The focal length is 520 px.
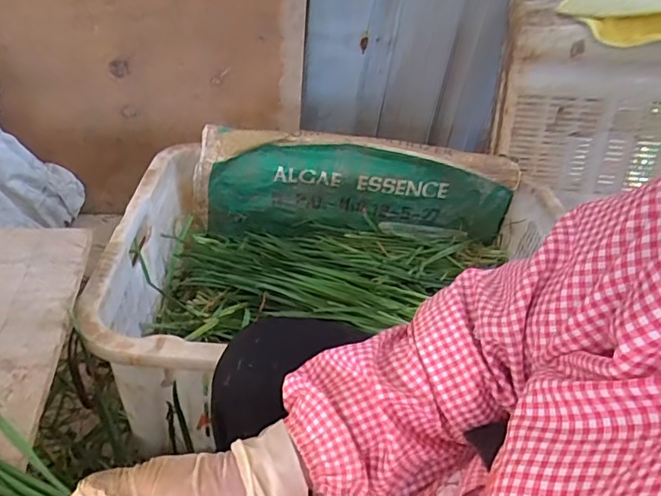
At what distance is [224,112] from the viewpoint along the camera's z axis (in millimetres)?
1232

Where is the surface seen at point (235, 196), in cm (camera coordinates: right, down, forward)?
(-16.9, -9.1, 91.6)

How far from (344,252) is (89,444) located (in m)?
0.514

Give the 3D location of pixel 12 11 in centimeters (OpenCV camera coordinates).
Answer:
(-63.0, -46.8, 102.1)

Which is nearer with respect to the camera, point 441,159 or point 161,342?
point 161,342

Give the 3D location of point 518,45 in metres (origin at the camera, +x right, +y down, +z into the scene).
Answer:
(0.299, -0.323, 0.820)

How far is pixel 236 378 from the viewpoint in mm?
422

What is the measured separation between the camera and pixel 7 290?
21.15 inches

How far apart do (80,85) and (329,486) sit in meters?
1.112

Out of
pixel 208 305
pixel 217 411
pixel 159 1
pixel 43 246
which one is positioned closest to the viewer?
pixel 217 411

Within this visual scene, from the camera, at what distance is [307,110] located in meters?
1.400

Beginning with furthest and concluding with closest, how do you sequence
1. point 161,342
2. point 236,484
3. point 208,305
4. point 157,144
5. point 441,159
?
point 157,144
point 441,159
point 208,305
point 161,342
point 236,484

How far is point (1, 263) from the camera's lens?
1.848 feet

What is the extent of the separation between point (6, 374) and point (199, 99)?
0.855m

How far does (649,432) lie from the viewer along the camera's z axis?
198 millimetres

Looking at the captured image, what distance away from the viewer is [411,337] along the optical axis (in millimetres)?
361

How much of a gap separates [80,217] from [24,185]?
7.15 inches

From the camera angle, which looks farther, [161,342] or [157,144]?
[157,144]

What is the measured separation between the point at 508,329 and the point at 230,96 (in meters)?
1.046

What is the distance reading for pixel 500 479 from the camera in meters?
0.233

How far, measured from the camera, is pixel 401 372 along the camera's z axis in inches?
13.70

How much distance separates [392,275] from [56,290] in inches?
20.88
